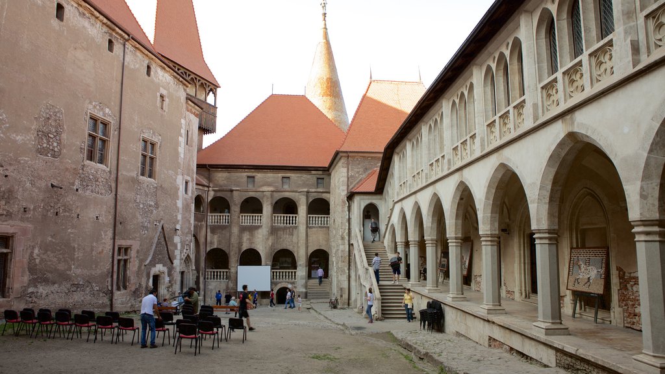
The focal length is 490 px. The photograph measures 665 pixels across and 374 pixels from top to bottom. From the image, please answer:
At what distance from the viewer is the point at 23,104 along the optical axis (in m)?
14.6

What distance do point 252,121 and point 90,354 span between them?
33.5 m

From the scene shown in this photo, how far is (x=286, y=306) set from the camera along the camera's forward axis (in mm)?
32875

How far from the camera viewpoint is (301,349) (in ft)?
42.4

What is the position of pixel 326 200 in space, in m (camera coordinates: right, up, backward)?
(-0.52, -1.17, -40.94)

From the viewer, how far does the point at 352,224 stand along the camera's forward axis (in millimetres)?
31250

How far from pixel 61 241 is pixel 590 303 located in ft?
52.5

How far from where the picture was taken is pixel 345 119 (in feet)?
194

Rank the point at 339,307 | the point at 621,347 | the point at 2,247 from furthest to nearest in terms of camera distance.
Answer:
the point at 339,307
the point at 2,247
the point at 621,347

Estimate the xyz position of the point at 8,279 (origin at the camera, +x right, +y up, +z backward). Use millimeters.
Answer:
(-9348, -2672, -14156)

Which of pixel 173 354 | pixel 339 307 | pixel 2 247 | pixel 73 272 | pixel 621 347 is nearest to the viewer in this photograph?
pixel 621 347

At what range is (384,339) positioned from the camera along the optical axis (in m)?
16.2

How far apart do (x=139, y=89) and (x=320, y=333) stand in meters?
12.9

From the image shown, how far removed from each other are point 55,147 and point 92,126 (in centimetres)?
237

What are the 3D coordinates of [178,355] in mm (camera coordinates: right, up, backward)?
(-3522, -3849, -11195)

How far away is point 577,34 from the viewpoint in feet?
31.7

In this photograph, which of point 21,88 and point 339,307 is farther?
point 339,307

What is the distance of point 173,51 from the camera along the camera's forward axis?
34.1m

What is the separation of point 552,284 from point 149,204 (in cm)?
1738

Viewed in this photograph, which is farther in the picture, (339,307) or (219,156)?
(219,156)

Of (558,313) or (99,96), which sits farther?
(99,96)

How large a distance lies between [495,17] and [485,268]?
6.47 m

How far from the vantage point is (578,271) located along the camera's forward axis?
12406 mm
